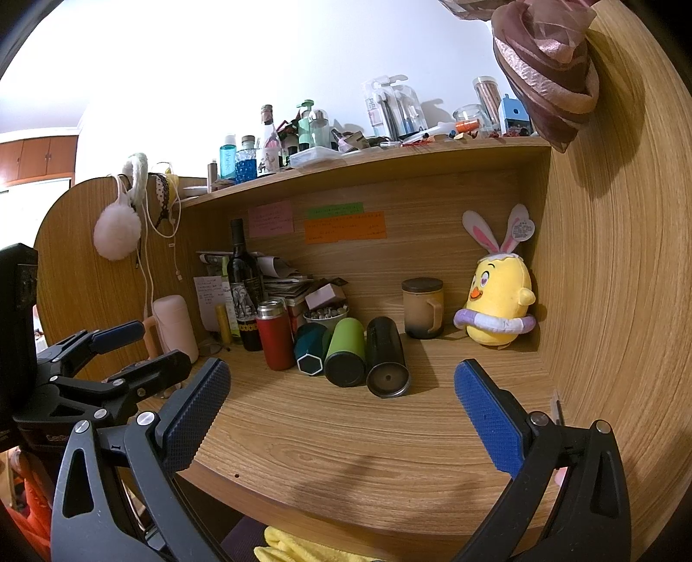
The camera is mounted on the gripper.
<question>Would a person facing the camera see the yellow chick plush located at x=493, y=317 to the right of the red tumbler?</question>
<answer>no</answer>
<question>If the yellow chick plush were pushed to the right in the image, would it end up nearer the photo's centre?</question>
<answer>no</answer>
<question>To tow the red tumbler farther from the brown mug, which way should the robot drag it, right or left?</question>
<answer>left</answer>
